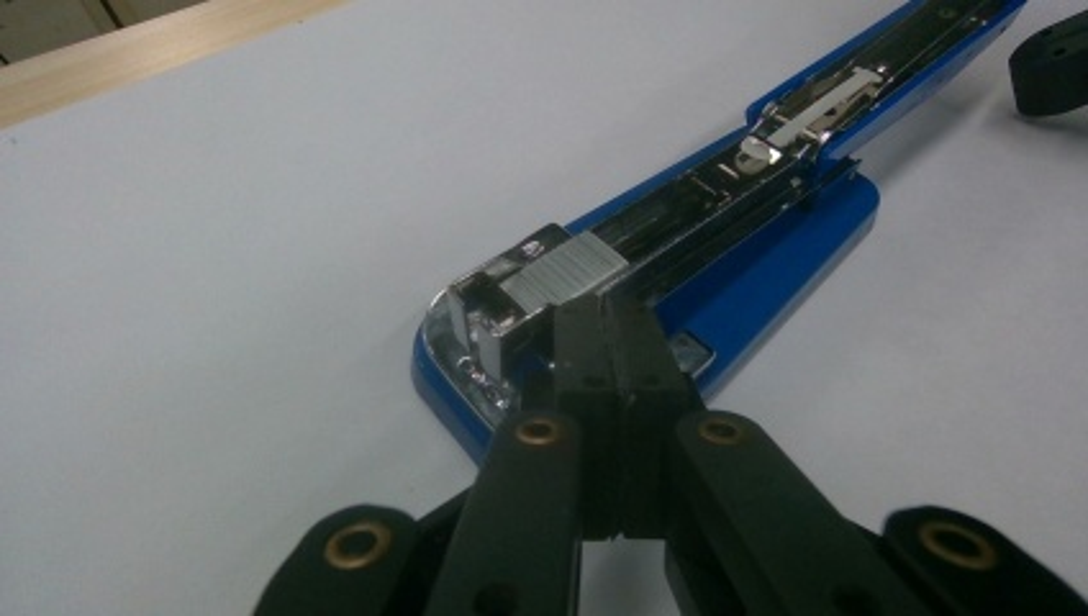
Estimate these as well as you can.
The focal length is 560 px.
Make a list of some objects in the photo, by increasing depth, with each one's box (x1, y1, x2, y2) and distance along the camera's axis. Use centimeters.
1. black plastic part: [426, 413, 580, 616], 6.1 cm
2. black plastic part: [672, 411, 929, 616], 6.2 cm
3. black plastic part: [883, 506, 1088, 616], 6.3 cm
4. black plastic part: [254, 506, 418, 616], 6.4 cm
5. blue stapler: [413, 0, 1024, 462], 12.7 cm
6. black plastic part: [1008, 10, 1088, 116], 17.6 cm

